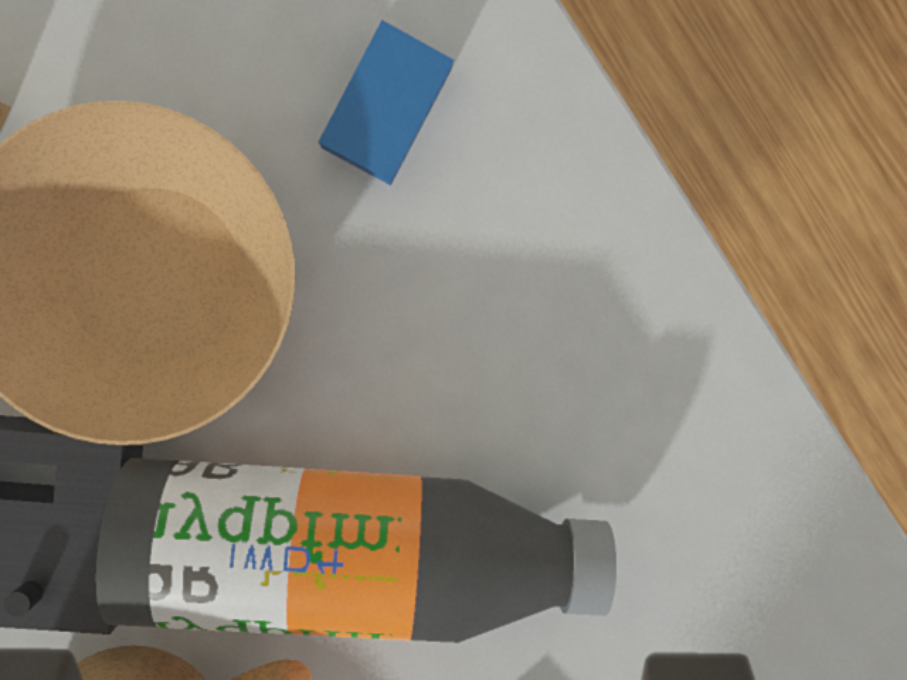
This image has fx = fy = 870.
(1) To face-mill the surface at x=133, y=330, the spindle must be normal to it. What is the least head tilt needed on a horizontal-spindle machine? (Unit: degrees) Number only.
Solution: 90
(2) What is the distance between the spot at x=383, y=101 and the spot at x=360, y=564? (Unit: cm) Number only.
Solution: 14.5
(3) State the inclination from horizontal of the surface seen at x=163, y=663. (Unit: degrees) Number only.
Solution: 83
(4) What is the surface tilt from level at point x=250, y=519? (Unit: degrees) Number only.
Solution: 36
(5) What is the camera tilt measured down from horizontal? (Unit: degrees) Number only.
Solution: 85
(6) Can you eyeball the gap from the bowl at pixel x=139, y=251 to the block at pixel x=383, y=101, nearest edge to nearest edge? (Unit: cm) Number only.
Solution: 2.5
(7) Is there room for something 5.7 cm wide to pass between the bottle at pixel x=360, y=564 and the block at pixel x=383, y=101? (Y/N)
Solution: Y
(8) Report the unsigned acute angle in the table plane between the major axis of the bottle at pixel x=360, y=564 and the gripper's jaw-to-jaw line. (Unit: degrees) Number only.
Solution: 4
